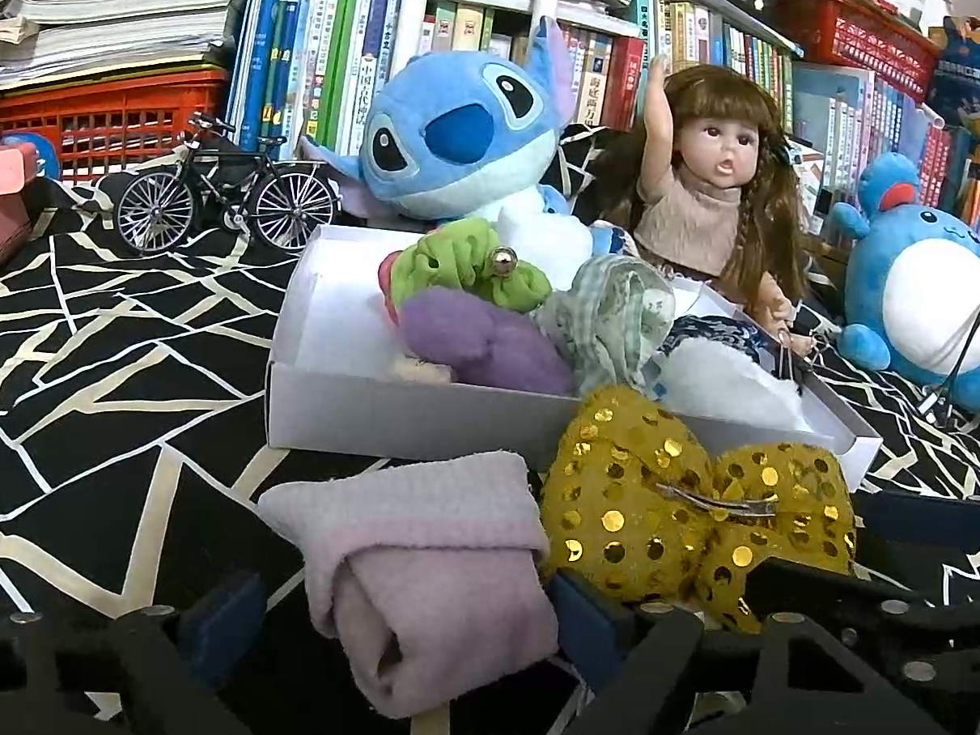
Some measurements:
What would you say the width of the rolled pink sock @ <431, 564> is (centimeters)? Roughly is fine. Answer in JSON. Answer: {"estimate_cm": 6}
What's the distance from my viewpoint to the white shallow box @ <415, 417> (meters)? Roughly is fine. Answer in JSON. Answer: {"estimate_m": 0.22}
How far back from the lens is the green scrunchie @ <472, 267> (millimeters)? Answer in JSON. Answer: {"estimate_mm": 289}
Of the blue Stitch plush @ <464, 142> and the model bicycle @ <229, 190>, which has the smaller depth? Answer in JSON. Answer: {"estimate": "blue Stitch plush"}
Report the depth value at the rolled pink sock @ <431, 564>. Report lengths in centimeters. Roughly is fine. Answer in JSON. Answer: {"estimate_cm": 14}
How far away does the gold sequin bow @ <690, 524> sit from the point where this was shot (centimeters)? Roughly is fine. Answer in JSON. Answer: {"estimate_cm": 16}
